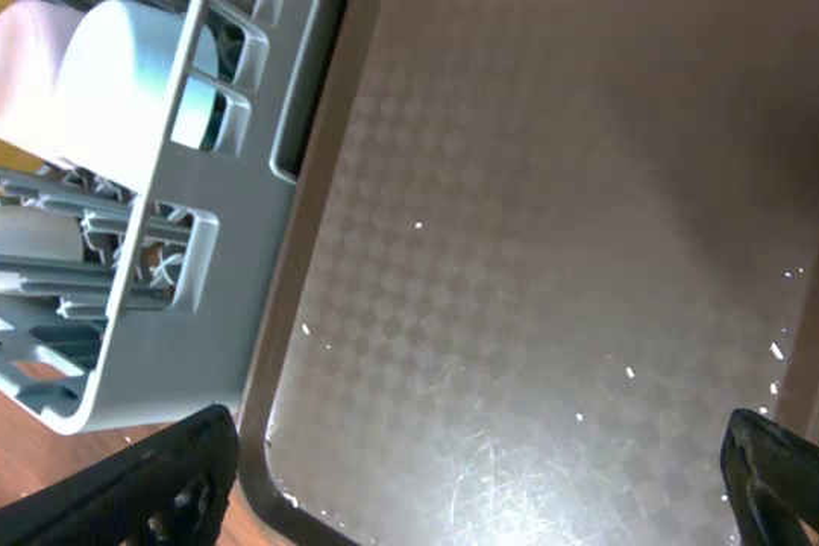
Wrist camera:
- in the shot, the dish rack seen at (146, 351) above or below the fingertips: above
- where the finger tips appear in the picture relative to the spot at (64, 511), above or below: above
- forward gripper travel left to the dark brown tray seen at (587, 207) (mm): 171
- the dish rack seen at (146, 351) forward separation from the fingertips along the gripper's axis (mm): 151
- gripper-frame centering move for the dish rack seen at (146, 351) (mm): left: 179, down: 79
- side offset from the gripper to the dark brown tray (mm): right: 57
